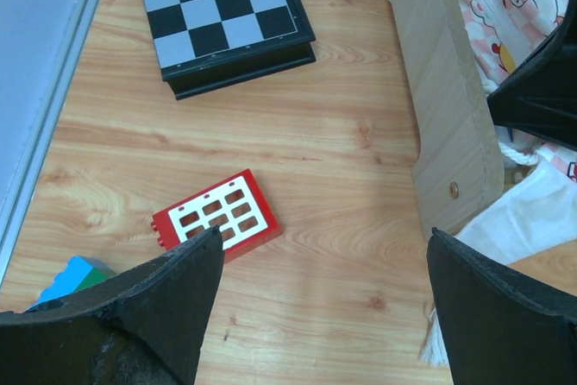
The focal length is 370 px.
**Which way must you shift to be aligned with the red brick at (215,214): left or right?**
left

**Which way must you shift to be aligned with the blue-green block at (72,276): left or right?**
left

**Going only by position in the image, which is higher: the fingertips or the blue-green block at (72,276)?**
the fingertips

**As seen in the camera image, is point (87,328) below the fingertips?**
yes

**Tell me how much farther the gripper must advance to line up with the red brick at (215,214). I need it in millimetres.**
112 mm

